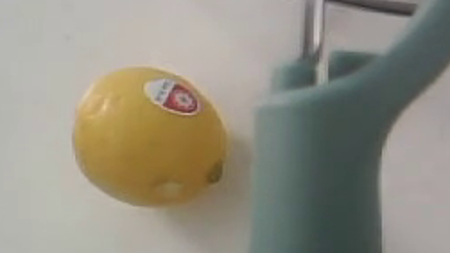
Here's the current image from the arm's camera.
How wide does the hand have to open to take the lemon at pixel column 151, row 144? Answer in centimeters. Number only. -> 6
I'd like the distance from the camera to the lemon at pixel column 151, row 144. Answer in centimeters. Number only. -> 34
